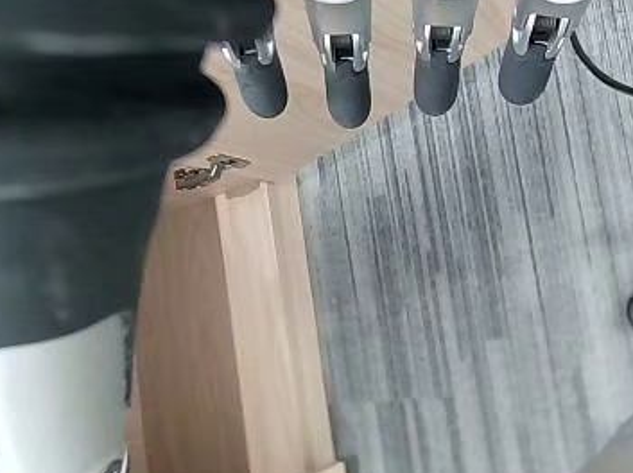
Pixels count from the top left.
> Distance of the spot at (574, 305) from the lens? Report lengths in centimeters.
About 63.4 cm.
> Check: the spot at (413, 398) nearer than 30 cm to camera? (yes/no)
No.
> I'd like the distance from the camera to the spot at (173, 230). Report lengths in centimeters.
About 91.6 cm.
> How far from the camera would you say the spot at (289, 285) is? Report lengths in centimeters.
About 81.5 cm.
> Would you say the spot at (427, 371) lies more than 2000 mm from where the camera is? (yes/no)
No.
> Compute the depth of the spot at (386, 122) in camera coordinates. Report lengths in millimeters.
About 786 mm.
